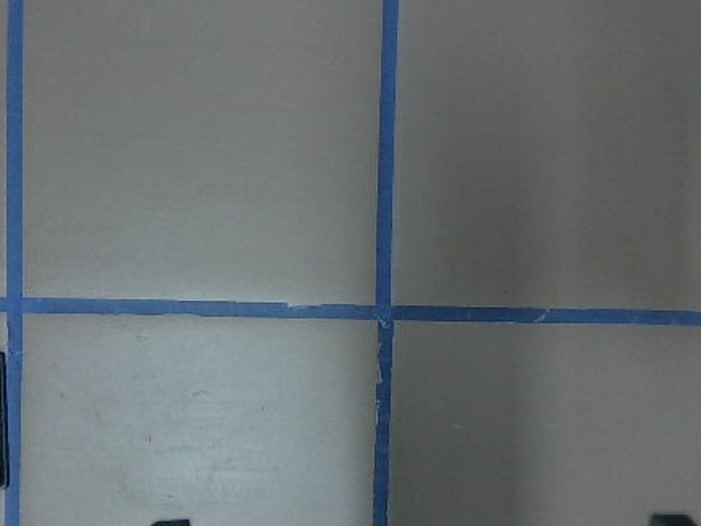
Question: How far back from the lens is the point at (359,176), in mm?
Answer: Depth: 483 mm.

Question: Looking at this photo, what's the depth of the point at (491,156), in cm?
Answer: Somewhere near 48.3 cm.

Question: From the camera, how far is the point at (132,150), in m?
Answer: It's 0.482 m away.

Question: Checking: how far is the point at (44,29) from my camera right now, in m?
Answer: It's roughly 0.479 m from the lens.

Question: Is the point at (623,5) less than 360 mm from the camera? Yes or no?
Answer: No.

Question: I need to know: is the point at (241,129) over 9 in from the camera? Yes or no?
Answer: Yes.

